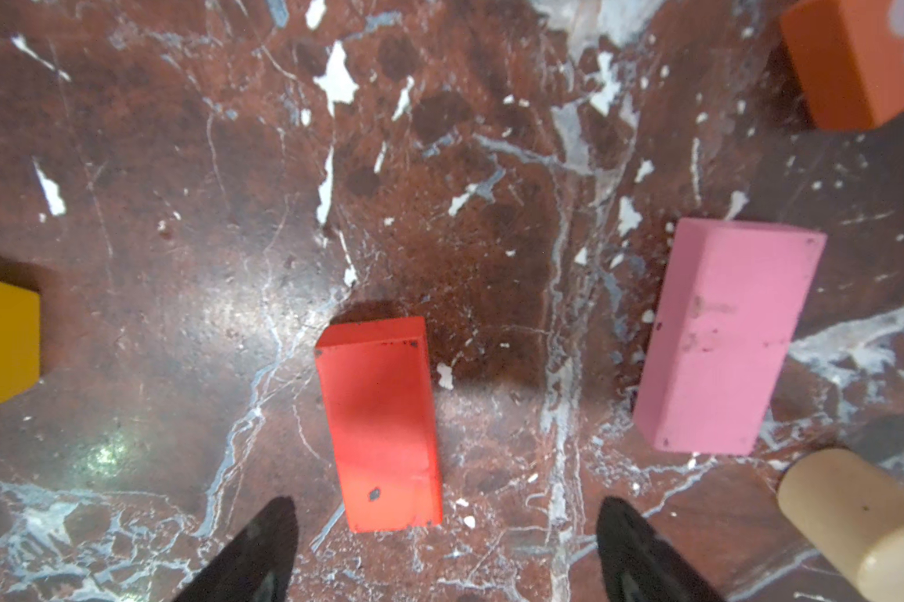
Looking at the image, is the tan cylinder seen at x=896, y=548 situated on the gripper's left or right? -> right
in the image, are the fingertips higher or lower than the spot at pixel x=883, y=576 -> higher
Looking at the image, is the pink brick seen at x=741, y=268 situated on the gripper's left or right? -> right
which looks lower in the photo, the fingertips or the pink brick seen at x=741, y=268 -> the fingertips
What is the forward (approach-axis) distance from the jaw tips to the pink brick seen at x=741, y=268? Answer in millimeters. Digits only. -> 26
